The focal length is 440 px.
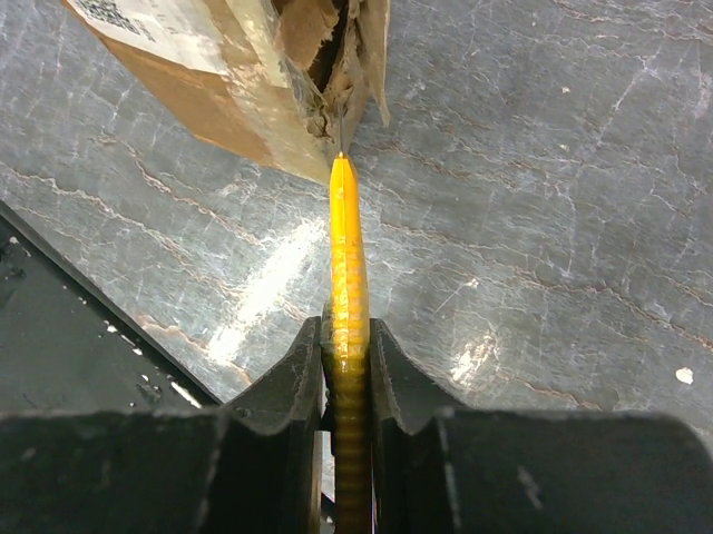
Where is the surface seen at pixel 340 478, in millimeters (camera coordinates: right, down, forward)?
(-3, 50, 102)

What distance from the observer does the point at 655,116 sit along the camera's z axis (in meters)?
0.19

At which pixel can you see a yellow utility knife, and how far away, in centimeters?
(348, 245), 11.5 centimeters

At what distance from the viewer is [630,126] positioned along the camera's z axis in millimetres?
191

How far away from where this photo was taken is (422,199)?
204 mm

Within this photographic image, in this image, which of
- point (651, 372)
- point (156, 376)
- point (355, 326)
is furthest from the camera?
point (156, 376)

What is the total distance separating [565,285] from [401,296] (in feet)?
0.24

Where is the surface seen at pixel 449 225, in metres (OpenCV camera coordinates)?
(0.044, -0.020, 0.202)

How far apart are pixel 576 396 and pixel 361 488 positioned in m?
0.14

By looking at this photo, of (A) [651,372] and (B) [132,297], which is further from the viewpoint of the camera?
(B) [132,297]

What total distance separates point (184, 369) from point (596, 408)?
197 mm

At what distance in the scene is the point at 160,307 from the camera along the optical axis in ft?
0.73

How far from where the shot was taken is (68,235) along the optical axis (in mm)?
232

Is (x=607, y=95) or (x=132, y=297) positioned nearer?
(x=607, y=95)

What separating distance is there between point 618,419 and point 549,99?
19.6 cm

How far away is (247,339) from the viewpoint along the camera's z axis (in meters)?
0.22

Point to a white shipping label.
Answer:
[156, 22]

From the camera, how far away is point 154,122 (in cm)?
22.5

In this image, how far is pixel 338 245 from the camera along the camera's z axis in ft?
0.38
